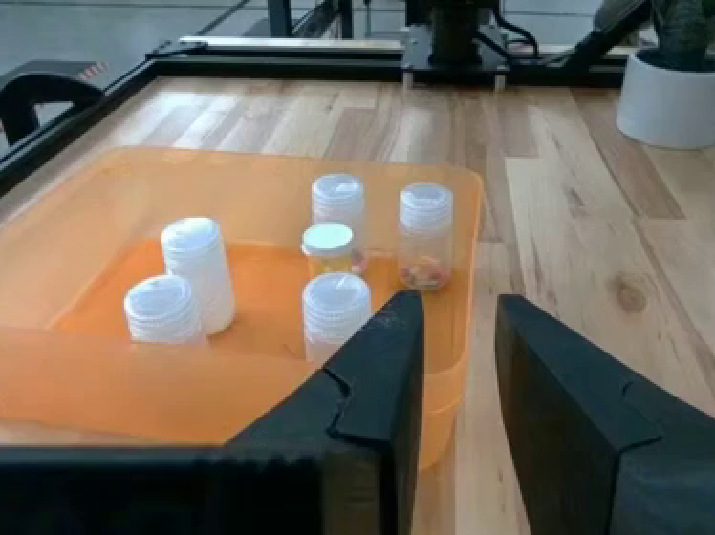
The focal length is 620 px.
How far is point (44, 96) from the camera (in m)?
0.623
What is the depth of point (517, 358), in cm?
9.3
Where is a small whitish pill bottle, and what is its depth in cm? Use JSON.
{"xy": [195, 251], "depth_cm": 32.6}
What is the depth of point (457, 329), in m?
0.349
